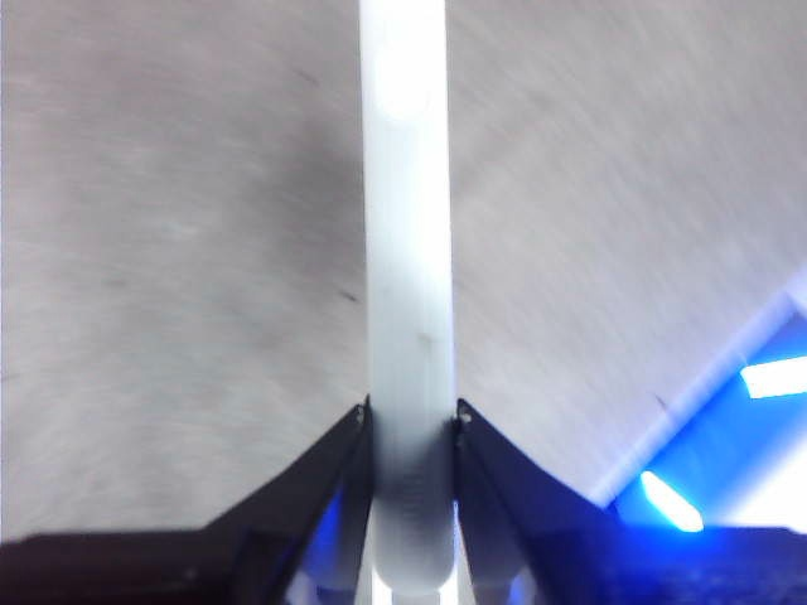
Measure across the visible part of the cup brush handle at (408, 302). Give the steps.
Real span ≈ 1.7 cm
Opposite edges: (367, 303), (452, 301)
Span in pixels = √((452 - 367)² + (303 - 301)²) = 85 px
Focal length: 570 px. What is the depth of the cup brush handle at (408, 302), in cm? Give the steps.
Distance = focal length × real span / span in pixels = 570 × 1.7 / 85 = 11.4 cm
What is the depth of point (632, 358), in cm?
26.9
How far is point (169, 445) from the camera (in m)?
0.29
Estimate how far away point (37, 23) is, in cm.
32.7
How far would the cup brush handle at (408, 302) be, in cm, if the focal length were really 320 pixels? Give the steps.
Distance = focal length × real span / span in pixels = 320 × 1.7 / 85 = 6.4 cm
